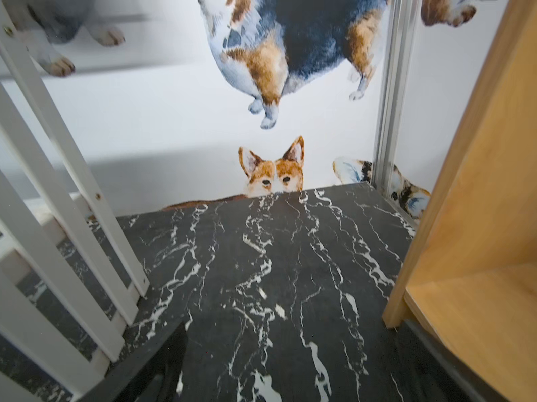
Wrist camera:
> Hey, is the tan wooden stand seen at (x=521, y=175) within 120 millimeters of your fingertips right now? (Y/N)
N.
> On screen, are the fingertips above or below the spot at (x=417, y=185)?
Below.
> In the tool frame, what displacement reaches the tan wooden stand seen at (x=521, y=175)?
Right by 137 millimeters, up by 42 millimeters, forward by 68 millimeters.
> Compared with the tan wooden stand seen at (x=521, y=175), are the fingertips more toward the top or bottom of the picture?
Bottom.
